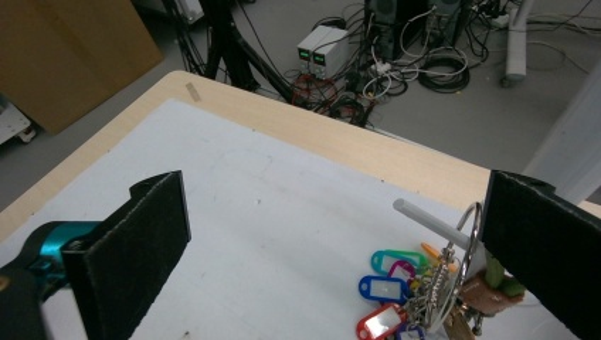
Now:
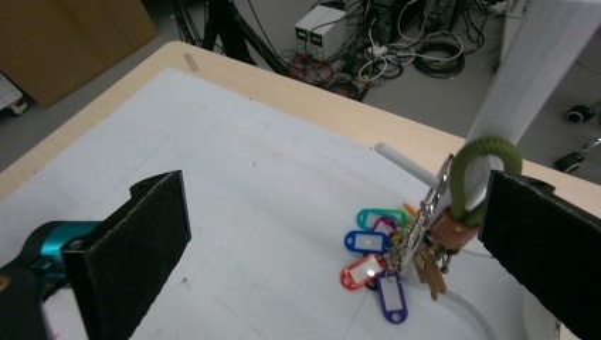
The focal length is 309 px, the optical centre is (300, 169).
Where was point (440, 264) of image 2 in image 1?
[471, 324]
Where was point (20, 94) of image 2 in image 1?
[28, 122]
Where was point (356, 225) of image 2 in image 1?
[370, 269]
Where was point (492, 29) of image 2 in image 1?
[496, 42]
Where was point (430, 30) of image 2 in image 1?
[433, 46]
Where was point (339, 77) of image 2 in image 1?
[343, 95]
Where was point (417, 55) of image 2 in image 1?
[421, 71]
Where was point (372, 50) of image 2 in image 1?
[375, 67]
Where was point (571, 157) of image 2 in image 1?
hidden
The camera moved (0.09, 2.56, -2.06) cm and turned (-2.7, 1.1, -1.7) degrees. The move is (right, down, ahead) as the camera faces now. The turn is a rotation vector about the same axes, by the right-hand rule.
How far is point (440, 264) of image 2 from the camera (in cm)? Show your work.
In image 1: (471, 324)
Lens distortion: small
Corrected for the turn = (471, 324) rotated by (2.7, -1.1, 1.7) degrees = (455, 309)
Disparity in y = 309 - 264 = 45 px
Pixels from centre = 309 - 169 = 140 px
Depth = (focal length * move down - pixels from centre * move ahead) / disparity = (309 * 2.56 - 140 * (-2.06)) / 45 = (791.04 - (-288.4)) / 45 = 1079.44 / 45 = 24.0 cm
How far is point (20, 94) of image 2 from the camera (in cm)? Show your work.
In image 1: (28, 122)
Lens distortion: small
Corrected for the turn = (28, 122) rotated by (2.7, -1.1, 1.7) degrees = (17, 98)
Disparity in y = 98 - 94 = 4 px, too small to triangulate
Estimated depth ~ 155.9 cm
